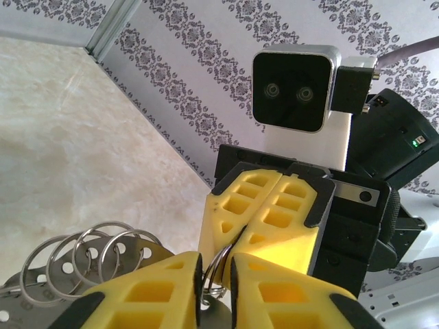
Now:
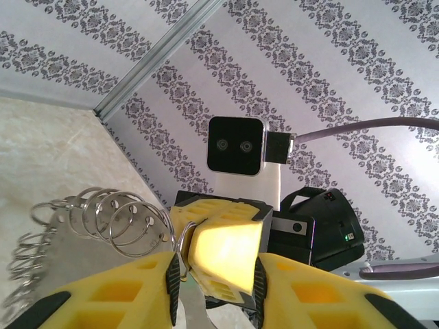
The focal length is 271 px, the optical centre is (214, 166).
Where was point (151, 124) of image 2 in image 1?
[150, 58]
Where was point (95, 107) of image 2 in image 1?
[87, 45]
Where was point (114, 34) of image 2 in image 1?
out of view
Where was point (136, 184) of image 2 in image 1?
[140, 124]
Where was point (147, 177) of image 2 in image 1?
[152, 118]
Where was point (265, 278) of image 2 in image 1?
on the gripper
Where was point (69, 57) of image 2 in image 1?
out of view
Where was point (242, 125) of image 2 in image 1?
moved
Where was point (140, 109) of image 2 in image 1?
[136, 42]
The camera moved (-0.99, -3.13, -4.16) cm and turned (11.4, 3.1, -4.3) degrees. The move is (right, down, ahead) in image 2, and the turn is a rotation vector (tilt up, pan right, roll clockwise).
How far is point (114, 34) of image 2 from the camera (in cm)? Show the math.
Match in image 1: out of view, so can't triangulate
Depth: about 60.4 cm
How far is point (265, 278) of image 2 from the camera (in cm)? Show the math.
Match in image 1: it moves with the camera, so can't triangulate
Depth: about 7.8 cm
